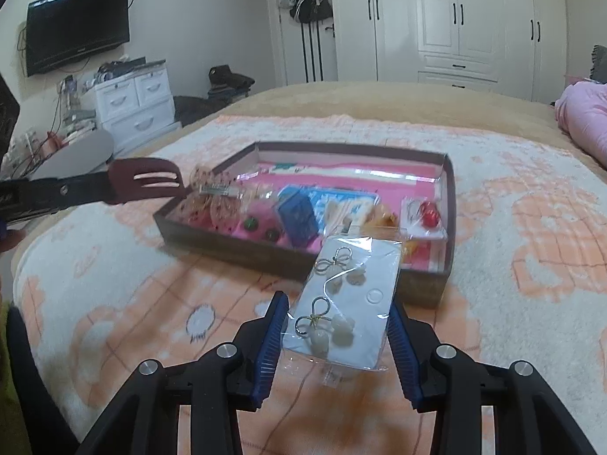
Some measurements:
Q1. Measured against the small blue box located at 295,212, does the shallow brown box located at 418,287 sit left or right in the frame?
A1. Right

Q2. The small blue box located at 295,212 wider than 46 mm?
A2. No

Q3. If the robot picked up the small blue box located at 295,212, which way would it have to carry it in the image to reach the shallow brown box located at 418,287, down or up?
A3. Down

